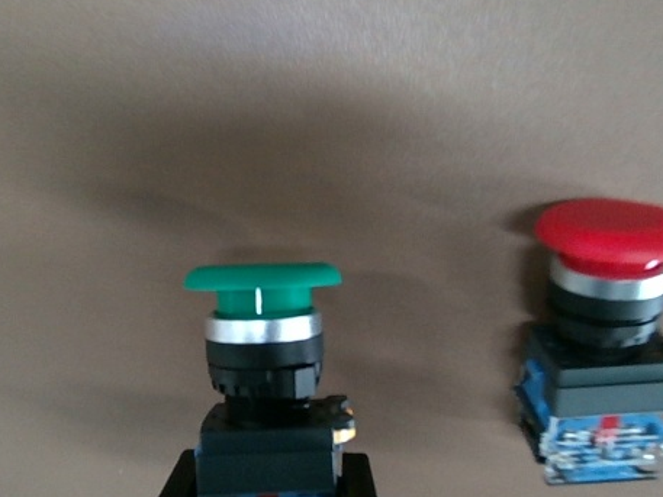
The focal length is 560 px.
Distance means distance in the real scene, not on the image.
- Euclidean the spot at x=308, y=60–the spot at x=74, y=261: 91 millimetres.
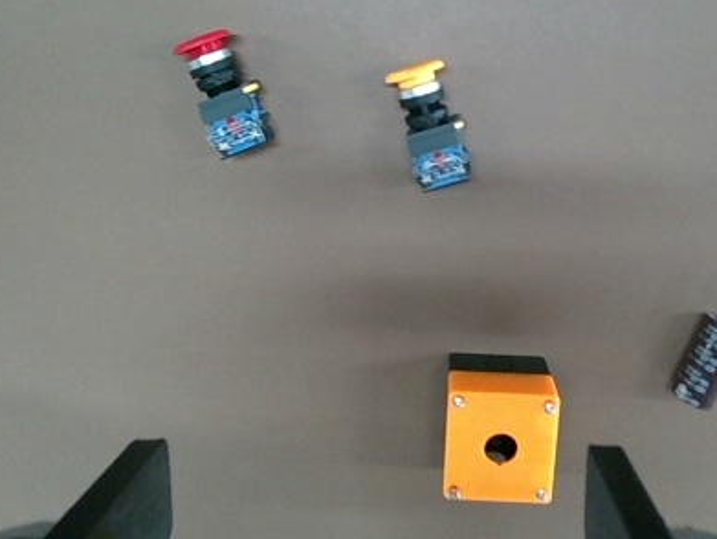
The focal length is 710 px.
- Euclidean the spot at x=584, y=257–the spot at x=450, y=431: 150 millimetres.
